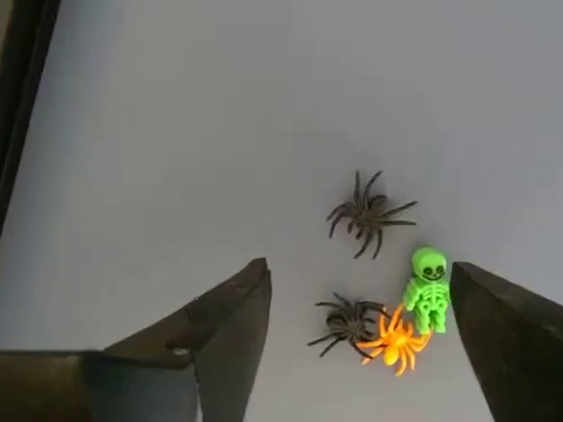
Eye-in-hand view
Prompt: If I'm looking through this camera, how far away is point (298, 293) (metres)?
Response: Roughly 0.16 m.

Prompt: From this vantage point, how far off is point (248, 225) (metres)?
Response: Roughly 0.15 m.

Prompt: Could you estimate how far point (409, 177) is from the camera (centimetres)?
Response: Roughly 15 cm.

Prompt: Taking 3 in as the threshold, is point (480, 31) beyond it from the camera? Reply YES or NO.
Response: YES.

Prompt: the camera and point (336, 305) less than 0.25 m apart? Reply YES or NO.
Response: YES.

